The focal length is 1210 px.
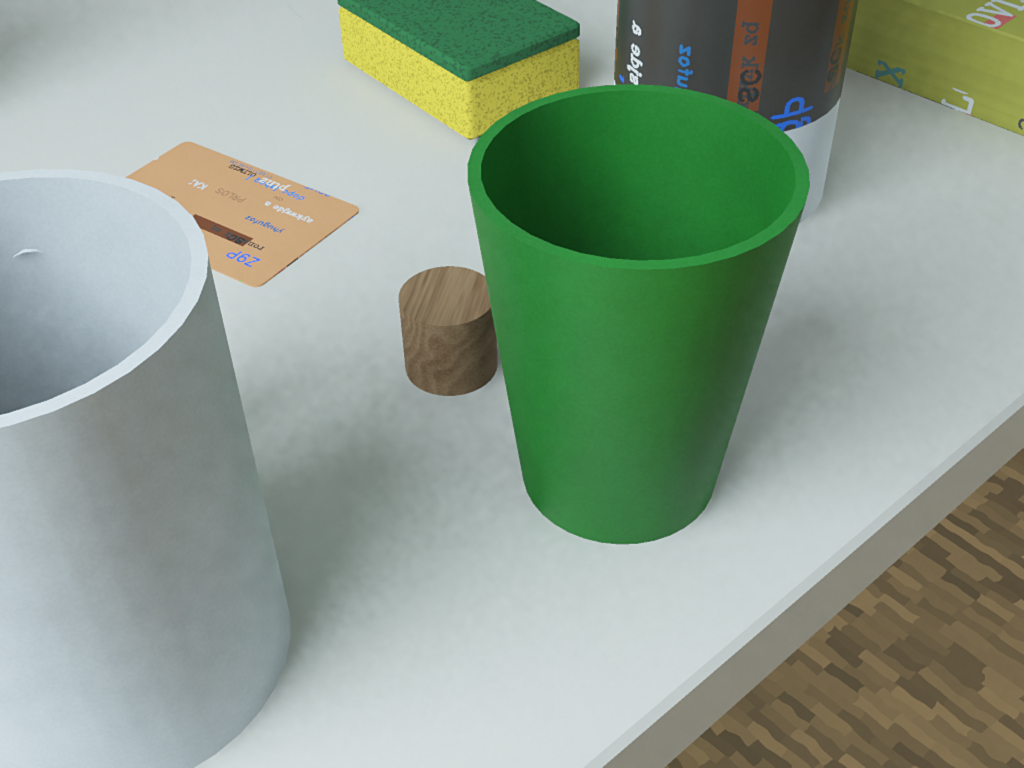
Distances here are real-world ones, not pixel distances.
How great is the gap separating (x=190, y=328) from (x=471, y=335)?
137mm

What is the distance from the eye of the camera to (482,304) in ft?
1.12

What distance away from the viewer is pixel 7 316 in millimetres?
262

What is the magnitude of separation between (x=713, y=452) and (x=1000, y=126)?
0.24 m

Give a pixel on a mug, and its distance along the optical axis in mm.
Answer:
(124, 488), 210 mm

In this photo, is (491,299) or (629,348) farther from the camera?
(491,299)

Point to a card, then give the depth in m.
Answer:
[245,210], 0.425 m

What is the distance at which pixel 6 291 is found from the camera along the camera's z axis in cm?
25.9

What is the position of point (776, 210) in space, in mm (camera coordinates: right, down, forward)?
(60, -39, 275)

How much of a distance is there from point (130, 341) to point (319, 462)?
0.08 meters

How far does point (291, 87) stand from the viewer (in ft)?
1.61

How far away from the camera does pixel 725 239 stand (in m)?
0.30

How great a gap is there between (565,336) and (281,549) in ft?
0.34

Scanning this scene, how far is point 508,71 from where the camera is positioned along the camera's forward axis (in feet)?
1.48

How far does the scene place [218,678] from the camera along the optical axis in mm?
256

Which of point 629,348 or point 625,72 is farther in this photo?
point 625,72

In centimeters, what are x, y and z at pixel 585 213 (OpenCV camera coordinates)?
(1.9, -4.3, 30.8)

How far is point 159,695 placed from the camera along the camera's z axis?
0.805ft
